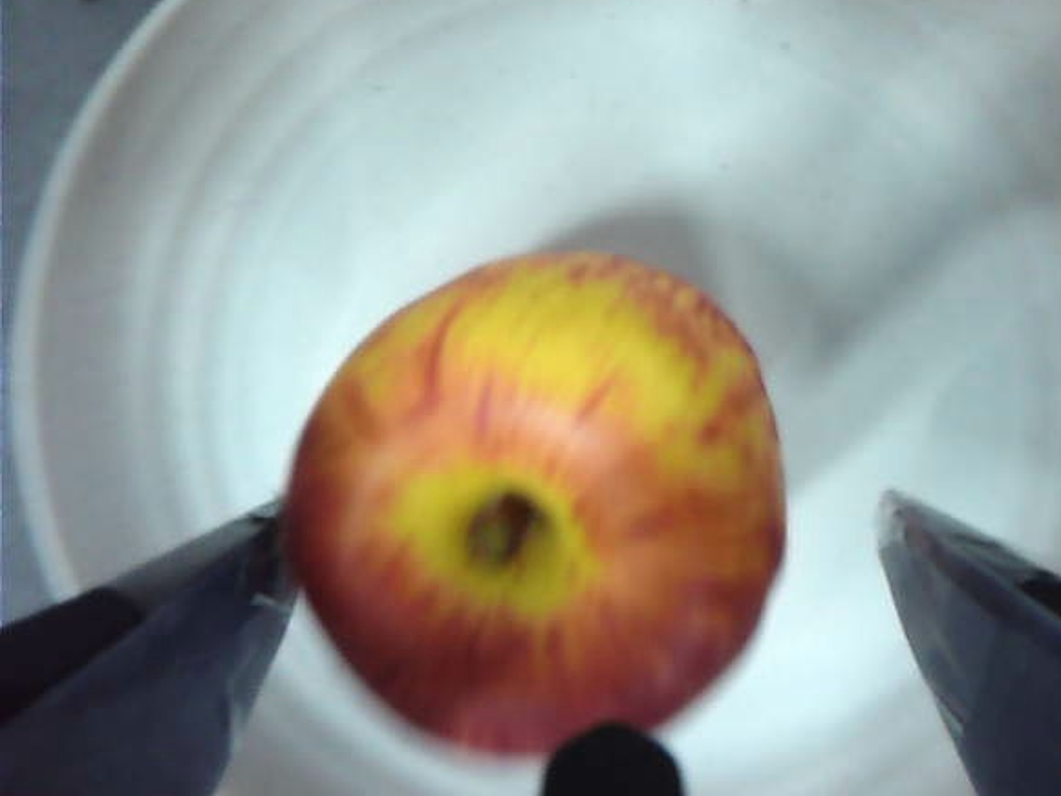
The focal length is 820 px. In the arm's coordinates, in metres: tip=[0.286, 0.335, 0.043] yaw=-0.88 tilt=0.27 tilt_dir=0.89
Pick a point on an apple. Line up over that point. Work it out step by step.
Apple: at (536, 606)
Spot straight below the gripper: (599, 513)
Gap right in the picture ≈ -0.005 m
Gap up in the picture ≈ 0.000 m
Picture right, in the arm's axes = (cos(yaw), sin(yaw)) = (cos(-0.88), sin(-0.88)) = (0.637, -0.771)
Picture up, in the arm's axes = (-sin(yaw), cos(yaw)) = (0.771, 0.637)
Move = gap right × picture right + gap up × picture up = -0.005 × (0.637, -0.771) + 0.000 × (0.771, 0.637) = (-0.003, 0.004) m
Target = tip + move = (0.286, 0.335) + (-0.003, 0.004) = (0.283, 0.339) m
Length of the move = √((-0.003)² + 0.004²) = 0.005 m
Already lined up (within 0.02 m)? 0.005 < 0.02, so yes
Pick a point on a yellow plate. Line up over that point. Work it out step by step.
Yellow plate: at (163, 211)
Spot straight below the gripper: (599, 513)
Gap right in the picture ≈ -0.076 m
Gap up in the picture ≈ 0.048 m
Picture right, in the arm's axes = (cos(yaw), sin(yaw)) = (cos(-0.88), sin(-0.88)) = (0.637, -0.771)
Picture up, in the arm's axes = (-sin(yaw), cos(yaw)) = (0.771, 0.637)
Move = gap right × picture right + gap up × picture up = -0.076 × (0.637, -0.771) + 0.048 × (0.771, 0.637) = (-0.011, 0.089) m
Target = tip + move = (0.286, 0.335) + (-0.011, 0.089) = (0.275, 0.424) m
Length of the move = √((-0.011)² + 0.089²) = 0.090 m
Already lined up (within 0.02 m)? 0.090 ≥ 0.02, so no
